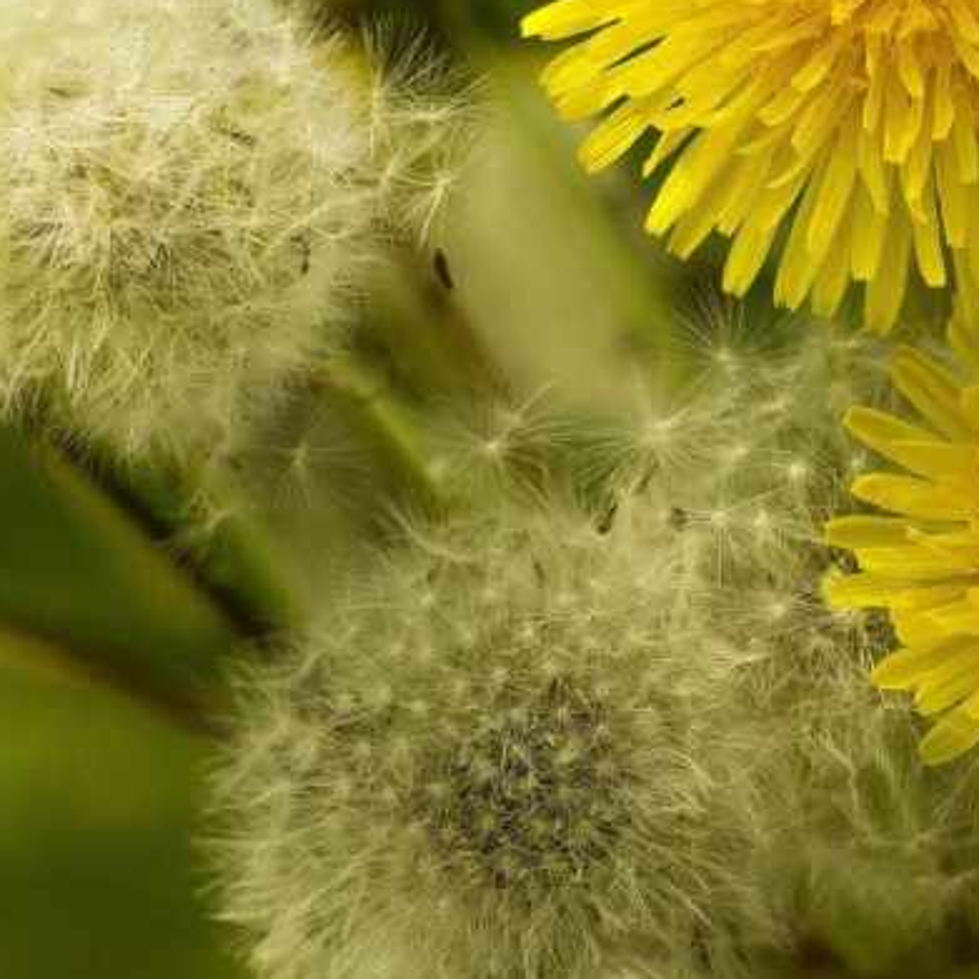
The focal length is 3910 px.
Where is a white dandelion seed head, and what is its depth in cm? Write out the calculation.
Position in the image: (817, 652)
Edge pixels: (714, 334), (925, 937)
Span in the image = √((925 − 714)² + (937 − 334)²) = 639 px
Real span ≈ 3.5 cm
Depth = focal length × real span ÷ span in the image = 3910 × 3.5 ÷ 639 = 21.4 cm
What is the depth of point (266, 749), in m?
0.216
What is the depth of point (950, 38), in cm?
20.3
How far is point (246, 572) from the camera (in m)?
0.233
